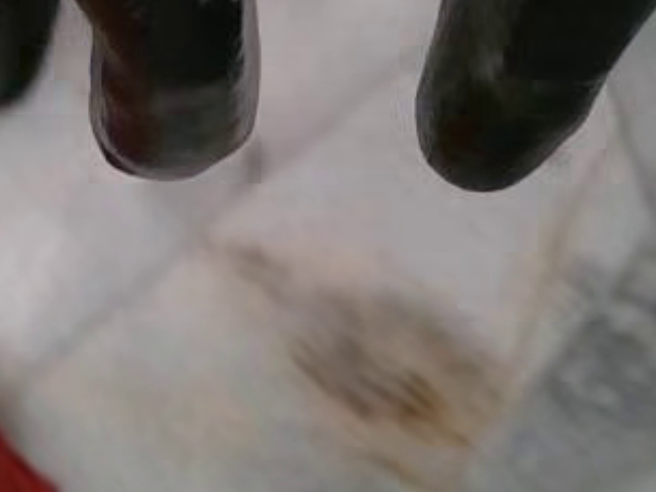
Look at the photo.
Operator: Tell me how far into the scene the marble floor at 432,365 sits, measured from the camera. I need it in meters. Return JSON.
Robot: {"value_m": 0.650}
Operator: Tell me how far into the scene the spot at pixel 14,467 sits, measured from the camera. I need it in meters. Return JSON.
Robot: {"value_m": 0.575}
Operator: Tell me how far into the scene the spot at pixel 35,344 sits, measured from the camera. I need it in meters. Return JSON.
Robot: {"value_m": 0.594}
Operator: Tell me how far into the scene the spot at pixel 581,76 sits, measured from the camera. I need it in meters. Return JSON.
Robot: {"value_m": 0.075}
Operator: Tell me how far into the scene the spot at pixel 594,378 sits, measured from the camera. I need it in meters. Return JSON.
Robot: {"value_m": 0.676}
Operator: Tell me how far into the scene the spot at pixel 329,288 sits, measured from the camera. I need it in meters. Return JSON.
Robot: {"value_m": 0.631}
